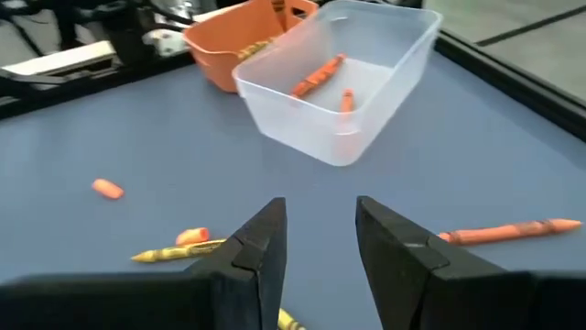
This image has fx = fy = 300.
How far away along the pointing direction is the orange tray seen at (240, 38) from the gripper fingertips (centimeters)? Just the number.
35.0
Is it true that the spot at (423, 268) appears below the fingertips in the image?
yes
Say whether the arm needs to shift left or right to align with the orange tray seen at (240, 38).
left
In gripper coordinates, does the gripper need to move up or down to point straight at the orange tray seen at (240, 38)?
up
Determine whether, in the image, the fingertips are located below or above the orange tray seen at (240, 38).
below
